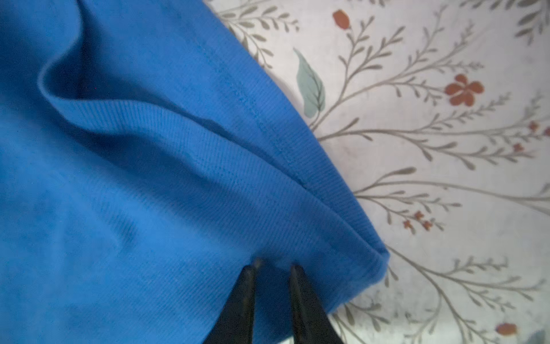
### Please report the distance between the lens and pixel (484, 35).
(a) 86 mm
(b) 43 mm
a

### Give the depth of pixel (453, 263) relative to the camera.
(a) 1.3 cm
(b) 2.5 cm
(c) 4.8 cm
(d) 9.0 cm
d

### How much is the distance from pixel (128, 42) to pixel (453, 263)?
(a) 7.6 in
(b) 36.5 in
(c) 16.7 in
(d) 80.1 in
a

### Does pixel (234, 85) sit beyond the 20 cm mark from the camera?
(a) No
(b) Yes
a

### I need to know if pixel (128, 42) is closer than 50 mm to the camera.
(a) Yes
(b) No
b

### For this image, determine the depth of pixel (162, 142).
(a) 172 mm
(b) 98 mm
b

